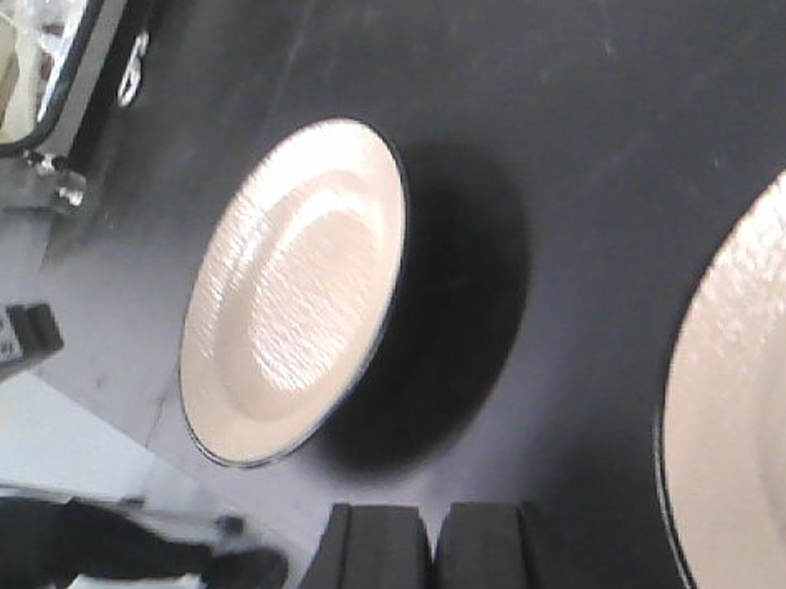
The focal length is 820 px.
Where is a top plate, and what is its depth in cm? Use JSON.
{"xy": [298, 273], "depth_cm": 51.6}
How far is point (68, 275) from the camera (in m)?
0.889
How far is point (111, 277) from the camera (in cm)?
80.9
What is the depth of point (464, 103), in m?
0.505
